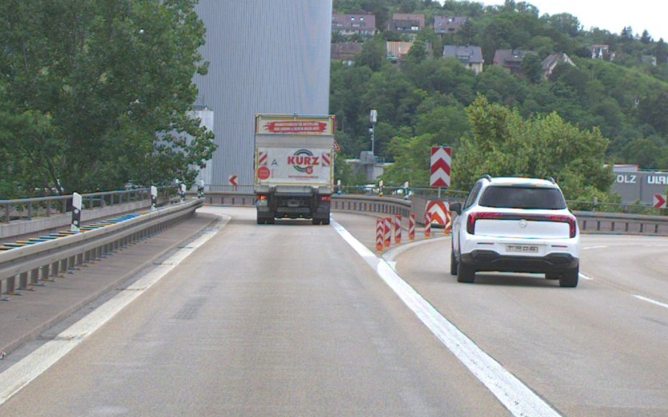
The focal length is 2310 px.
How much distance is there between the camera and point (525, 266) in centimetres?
3446

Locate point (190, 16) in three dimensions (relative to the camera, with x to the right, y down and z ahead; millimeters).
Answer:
(-4884, -6521, 78867)

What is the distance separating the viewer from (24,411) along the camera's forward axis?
15302 millimetres

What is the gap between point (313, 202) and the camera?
73169mm

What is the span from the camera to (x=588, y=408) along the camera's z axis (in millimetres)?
16098

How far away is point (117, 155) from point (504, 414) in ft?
211

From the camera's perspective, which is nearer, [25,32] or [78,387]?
[78,387]

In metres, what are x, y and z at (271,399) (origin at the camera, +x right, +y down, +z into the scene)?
(-0.45, 1.36, 16.42)

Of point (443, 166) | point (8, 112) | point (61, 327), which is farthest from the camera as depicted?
point (8, 112)

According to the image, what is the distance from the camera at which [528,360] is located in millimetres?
20342

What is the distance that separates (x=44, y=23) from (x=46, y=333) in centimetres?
5796

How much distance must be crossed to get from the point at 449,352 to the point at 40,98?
58.8 m

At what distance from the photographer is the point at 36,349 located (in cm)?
2063

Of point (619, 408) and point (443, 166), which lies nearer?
point (619, 408)

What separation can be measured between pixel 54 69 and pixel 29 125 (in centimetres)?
256

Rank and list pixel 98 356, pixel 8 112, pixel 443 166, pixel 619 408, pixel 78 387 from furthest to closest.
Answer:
pixel 8 112, pixel 443 166, pixel 98 356, pixel 78 387, pixel 619 408

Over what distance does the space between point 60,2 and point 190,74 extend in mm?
5200

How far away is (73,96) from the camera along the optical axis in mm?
79106

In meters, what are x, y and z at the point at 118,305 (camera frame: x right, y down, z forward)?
(-2.65, 1.18, 28.33)

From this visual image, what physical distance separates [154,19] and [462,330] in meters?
54.6

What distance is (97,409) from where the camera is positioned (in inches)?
608

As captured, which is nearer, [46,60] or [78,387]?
[78,387]

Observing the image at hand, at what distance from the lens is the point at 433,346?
72.4 feet
